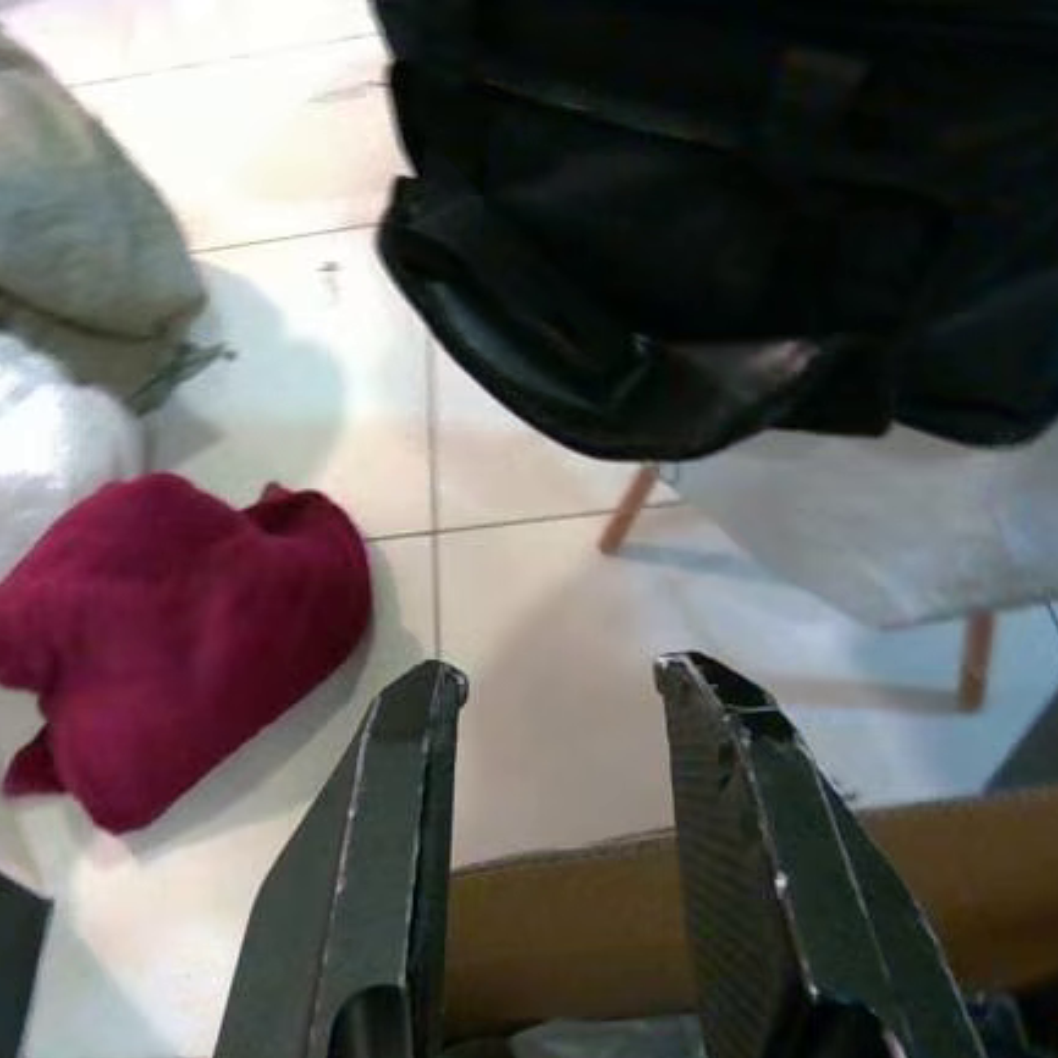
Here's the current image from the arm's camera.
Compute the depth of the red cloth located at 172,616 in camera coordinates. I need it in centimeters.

84.3 cm.

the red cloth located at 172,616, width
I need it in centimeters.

33.8 cm.

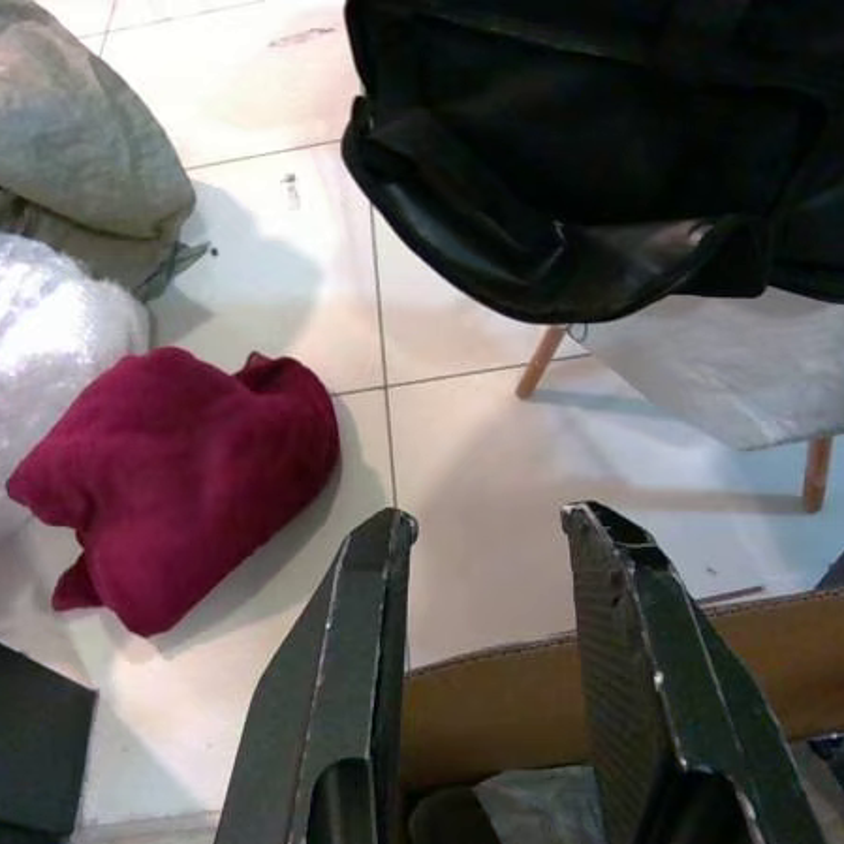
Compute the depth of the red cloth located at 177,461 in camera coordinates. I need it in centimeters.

80.8 cm.

